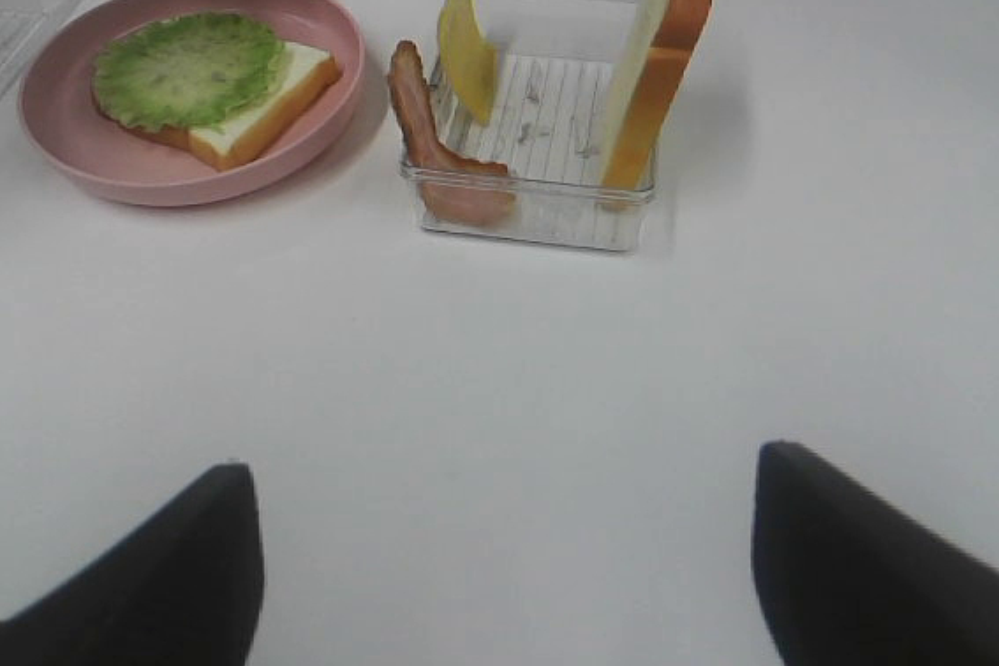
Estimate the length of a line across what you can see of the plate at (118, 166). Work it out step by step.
Real size ≈ 20.0 cm
Opposite edges: (26, 133), (363, 49)
Apparent size = √((363 - 26)² + (133 - 49)²) = 347 px
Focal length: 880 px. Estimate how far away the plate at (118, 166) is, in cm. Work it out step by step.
Distance from the camera = focal length × real size / apparent size = 880 × 20.0 / 347 = 50.7 cm
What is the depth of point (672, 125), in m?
0.546
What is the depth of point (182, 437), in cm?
40.6
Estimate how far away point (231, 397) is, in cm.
42.1
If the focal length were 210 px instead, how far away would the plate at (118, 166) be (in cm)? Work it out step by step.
Distance from the camera = focal length × real size / apparent size = 210 × 20.0 / 347 = 12.1 cm
